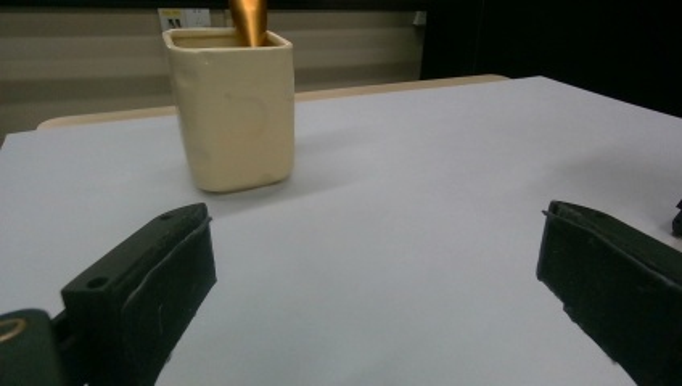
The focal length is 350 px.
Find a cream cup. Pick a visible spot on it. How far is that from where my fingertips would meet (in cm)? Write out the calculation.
Where the fingertips would meet: at (371, 216), depth ~ 11.4 cm
Cream cup: at (229, 110), depth ~ 23.7 cm
Ahead = object depth - fingertip depth = 23.7 - 11.4 = 12.3 cm
Right of the fingertips ~ -8.6 cm
Down from the fingertips ~ -6.4 cm
Straight-line distance = sqrt(ahead**2 + right**2 + down**2) = sqrt(12.3**2 + (-8.6)**2 + (-6.4)**2) = 16.3 cm
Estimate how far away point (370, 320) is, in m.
0.187
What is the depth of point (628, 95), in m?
1.019
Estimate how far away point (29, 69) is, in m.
1.139
